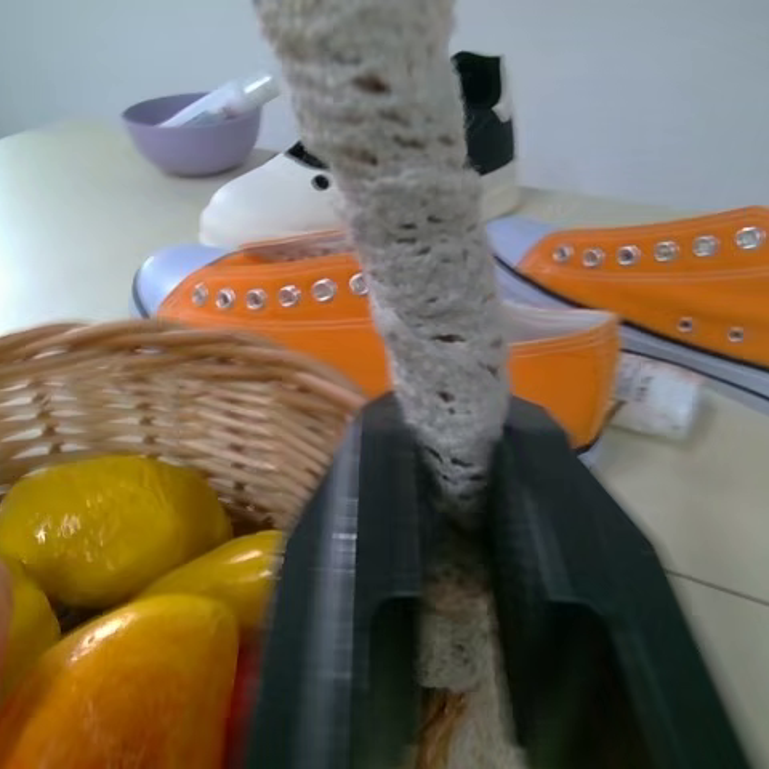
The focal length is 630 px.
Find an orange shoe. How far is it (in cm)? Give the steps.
Position in the image: (713, 295)
Endpoints: (683, 365), (753, 209)
Size in pixels = sqrt((753 - 683)**2 + (365 - 209)**2) = 171 px
Real size ~ 7.8 cm
Distance from the camera = focal length * real size / size in pixels = 630 * 7.8 / 171 = 28.7 cm
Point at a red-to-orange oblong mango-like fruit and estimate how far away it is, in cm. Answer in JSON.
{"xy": [133, 689], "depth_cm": 13.8}
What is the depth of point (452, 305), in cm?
6.6
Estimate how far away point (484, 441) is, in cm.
7.0
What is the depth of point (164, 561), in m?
0.20
